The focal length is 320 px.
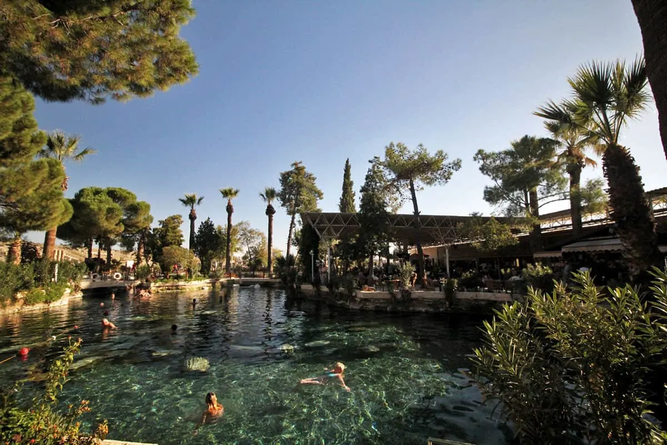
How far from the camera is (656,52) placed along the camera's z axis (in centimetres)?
307

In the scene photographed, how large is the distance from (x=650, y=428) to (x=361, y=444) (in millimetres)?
3689

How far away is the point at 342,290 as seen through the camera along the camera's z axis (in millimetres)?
19922

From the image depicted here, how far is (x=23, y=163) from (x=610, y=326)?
19.8 metres

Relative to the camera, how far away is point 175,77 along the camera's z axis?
697 centimetres

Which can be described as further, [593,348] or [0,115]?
[0,115]

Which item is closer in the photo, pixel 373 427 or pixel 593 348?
pixel 593 348

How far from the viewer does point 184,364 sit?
865 cm

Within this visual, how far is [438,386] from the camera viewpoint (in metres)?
7.10

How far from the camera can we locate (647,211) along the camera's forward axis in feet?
26.3

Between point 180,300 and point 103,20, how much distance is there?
21.6 meters

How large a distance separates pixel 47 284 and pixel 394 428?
2324 centimetres

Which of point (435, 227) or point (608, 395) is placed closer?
point (608, 395)

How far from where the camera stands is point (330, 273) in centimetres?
2447

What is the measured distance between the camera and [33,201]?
14953 mm

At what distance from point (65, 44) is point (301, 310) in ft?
54.2

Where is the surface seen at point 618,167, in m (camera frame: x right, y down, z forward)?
(7.44, -1.44, 8.23)

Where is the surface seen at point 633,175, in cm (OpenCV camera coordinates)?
(776, -121, 814)

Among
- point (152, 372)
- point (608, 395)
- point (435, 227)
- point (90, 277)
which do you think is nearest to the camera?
point (608, 395)

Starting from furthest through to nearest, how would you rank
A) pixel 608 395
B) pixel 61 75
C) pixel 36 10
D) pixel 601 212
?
pixel 601 212 → pixel 61 75 → pixel 36 10 → pixel 608 395

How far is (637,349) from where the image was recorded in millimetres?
2754

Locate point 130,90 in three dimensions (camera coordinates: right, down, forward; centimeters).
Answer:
(-450, -291, 698)

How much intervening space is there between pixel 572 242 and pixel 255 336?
1421cm
